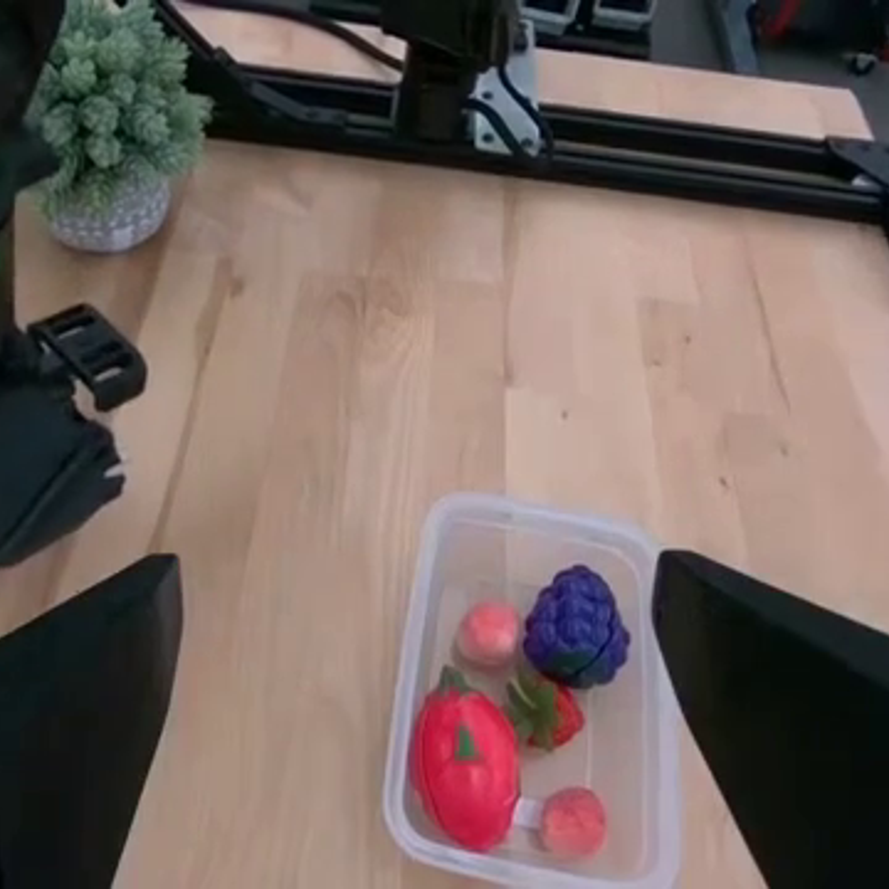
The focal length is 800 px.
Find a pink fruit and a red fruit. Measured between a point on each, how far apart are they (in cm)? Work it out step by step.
Pink fruit: pixel (574, 811), depth ≈ 35.3 cm
Red fruit: pixel (465, 742), depth ≈ 33.8 cm
Gap across the image ≈ 6.2 cm
Depth gap = 35.3 - 33.8 = 1.5 cm
Straight-line distance = √(gap across the image² + depth gap²) = √(6.2² + 1.5²) = 6.4 cm
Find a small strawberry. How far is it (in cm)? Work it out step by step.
Position in the image: (542, 702)
Edge pixels: (508, 697), (579, 730)
Apparent size = √((579 - 508)² + (730 - 697)²) = 78 px
Real size ≈ 3.5 cm
Distance = focal length × real size / apparent size = 800 × 3.5 / 78 = 35.9 cm
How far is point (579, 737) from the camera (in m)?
0.39
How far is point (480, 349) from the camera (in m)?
0.52
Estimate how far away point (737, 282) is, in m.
0.58
